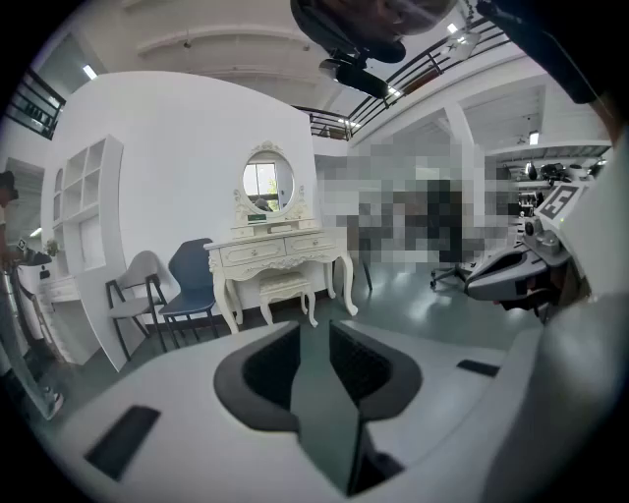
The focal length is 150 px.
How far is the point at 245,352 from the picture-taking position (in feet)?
0.194

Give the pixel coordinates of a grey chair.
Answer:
(134, 296)

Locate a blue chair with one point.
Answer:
[194,283]

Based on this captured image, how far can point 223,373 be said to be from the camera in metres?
0.043

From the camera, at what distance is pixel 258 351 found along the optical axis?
0.062 metres

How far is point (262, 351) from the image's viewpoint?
0.210 feet

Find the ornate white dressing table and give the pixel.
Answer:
(281, 249)

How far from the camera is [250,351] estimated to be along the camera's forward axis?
2.38 inches

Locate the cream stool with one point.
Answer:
(285,288)
